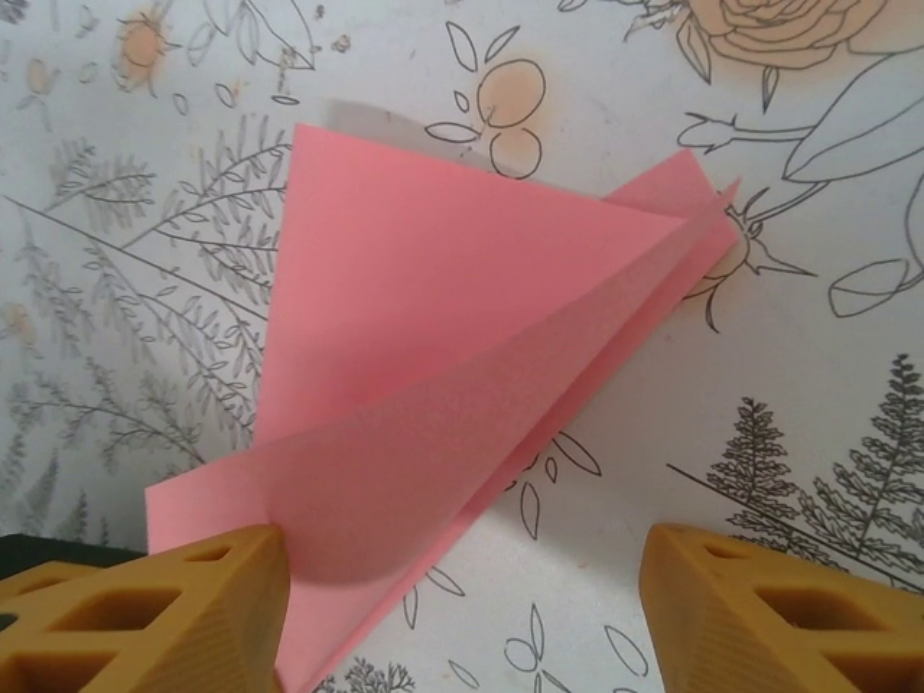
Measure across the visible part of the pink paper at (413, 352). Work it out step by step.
True size ≈ 7.0 cm
Edge pixels: (283, 229), (528, 460)
Size in the image = √((528 − 283)² + (460 − 229)²) = 337 px
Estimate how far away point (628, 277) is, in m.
0.09
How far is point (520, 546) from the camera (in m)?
0.10
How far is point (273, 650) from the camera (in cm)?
8.9
